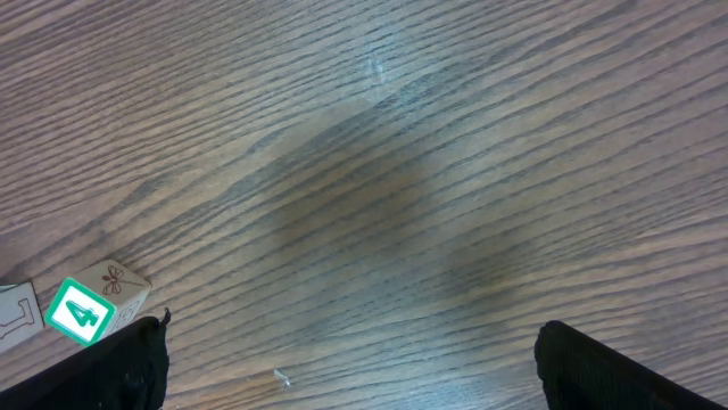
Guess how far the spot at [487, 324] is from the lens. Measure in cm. Roughly 21.0 cm.
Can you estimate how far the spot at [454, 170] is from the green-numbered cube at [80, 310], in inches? Roughly 8.1 in.
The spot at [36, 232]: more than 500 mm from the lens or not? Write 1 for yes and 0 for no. 0
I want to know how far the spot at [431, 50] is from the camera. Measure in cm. Roughly 18.8 cm.
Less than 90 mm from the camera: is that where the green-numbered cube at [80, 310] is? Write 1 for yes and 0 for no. 0
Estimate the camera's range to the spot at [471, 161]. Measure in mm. Roughly 196 mm.
